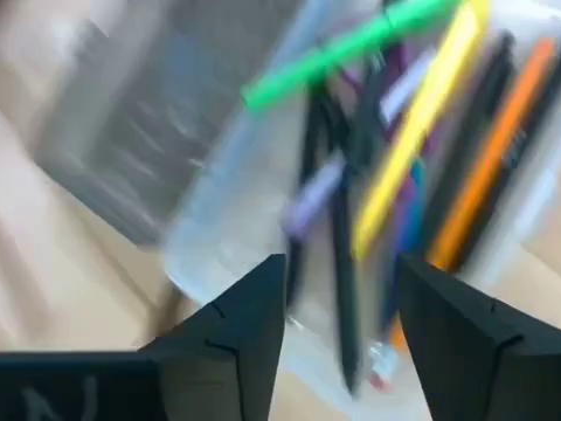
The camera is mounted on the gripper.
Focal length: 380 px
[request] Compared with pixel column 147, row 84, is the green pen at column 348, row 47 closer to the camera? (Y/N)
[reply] Y
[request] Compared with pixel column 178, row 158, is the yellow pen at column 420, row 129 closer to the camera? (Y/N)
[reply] Y
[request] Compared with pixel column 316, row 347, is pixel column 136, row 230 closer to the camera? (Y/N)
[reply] N
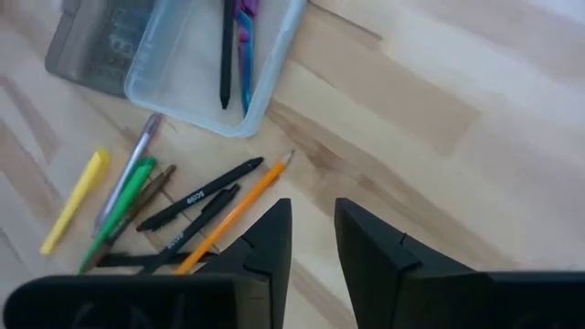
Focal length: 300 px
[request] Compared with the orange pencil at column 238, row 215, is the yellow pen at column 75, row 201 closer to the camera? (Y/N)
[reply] N
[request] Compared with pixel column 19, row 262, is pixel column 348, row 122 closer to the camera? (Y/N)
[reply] Y
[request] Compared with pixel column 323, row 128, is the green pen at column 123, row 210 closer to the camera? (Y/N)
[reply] N
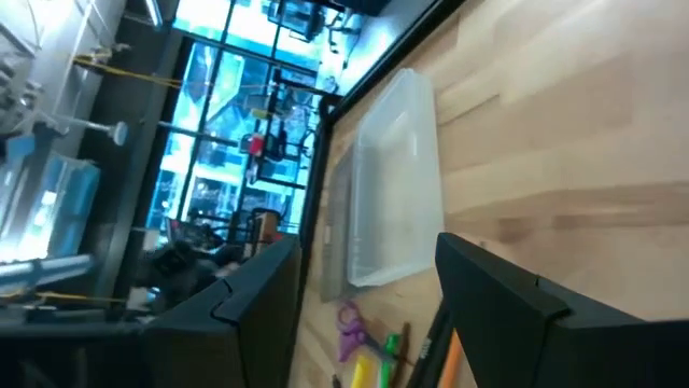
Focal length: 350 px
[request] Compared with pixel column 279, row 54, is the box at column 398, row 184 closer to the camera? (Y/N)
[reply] Y
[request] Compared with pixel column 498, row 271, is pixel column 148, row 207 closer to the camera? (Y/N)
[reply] N
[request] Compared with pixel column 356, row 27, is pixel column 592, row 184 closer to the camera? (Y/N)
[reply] Y
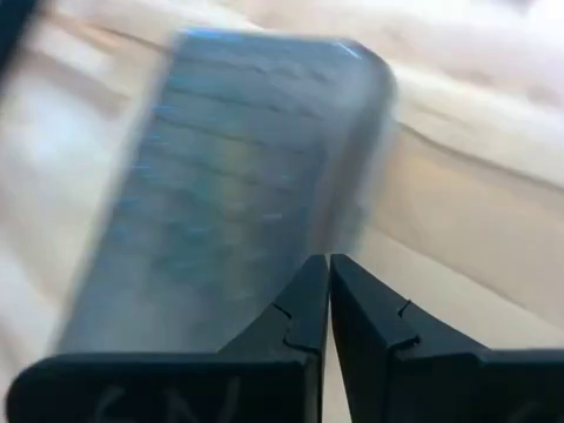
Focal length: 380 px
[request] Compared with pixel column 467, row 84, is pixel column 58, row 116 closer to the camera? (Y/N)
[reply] N
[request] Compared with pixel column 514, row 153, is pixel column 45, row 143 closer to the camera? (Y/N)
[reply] N
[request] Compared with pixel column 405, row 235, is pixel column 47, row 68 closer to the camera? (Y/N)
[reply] N
